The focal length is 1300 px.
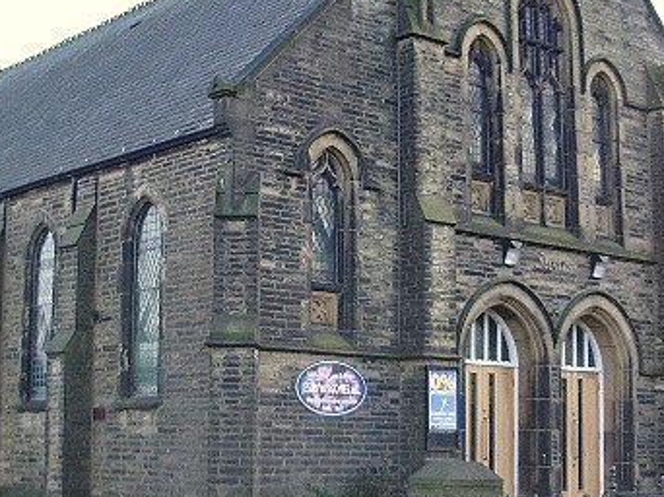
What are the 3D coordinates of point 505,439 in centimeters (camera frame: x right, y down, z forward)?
(290, 320, 2215)

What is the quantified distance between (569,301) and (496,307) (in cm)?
149

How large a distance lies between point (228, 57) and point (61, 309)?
5.09 metres

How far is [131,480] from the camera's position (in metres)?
19.8

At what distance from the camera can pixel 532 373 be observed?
2224 cm

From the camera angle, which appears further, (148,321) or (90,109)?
(90,109)

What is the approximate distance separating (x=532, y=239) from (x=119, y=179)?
22.8 feet

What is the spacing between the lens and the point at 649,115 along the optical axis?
24982 millimetres

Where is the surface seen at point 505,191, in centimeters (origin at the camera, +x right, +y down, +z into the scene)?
(290, -96, 2206)

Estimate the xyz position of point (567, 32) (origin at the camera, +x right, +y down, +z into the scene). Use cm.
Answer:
(427, -393, 2398)

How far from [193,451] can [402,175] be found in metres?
5.49

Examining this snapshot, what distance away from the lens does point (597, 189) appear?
24.2m

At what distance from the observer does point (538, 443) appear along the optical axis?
22174 mm

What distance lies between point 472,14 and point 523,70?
1612 millimetres

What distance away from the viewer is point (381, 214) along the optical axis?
66.6 ft

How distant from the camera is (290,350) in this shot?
62.0 ft

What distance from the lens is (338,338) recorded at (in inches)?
772

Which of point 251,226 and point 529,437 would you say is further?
point 529,437

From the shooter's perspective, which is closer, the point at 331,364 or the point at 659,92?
the point at 331,364

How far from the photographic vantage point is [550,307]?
73.1 feet

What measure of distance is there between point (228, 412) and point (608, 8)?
11.6 meters
